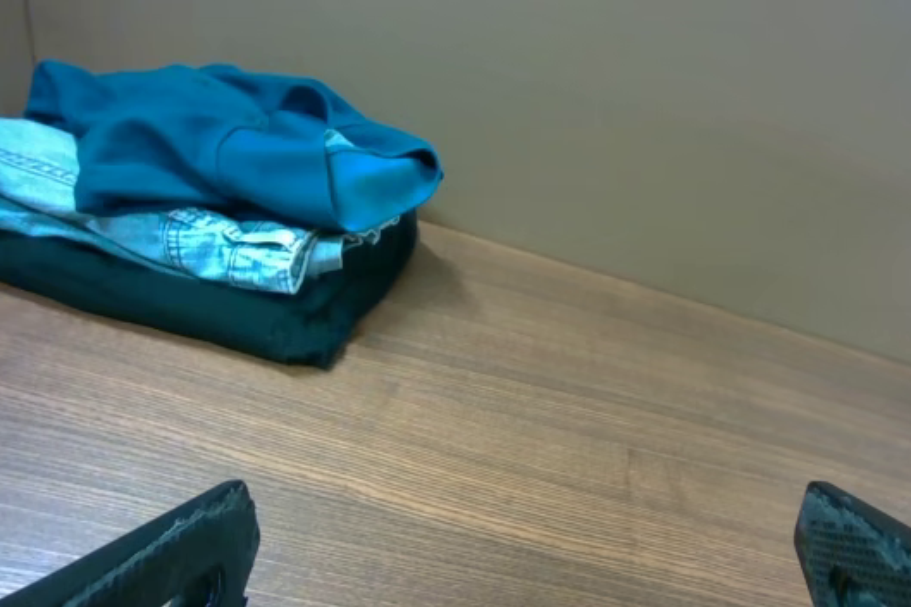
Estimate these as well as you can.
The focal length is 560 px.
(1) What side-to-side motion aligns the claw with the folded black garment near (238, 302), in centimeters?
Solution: About 19.1 centimeters to the left, I think.
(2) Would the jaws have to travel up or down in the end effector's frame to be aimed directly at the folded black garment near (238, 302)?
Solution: It's down.
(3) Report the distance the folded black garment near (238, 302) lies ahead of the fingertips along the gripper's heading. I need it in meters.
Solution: About 0.256 meters, forward only.
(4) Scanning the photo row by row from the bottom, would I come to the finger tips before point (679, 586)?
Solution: No.
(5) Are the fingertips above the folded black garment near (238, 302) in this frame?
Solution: No.
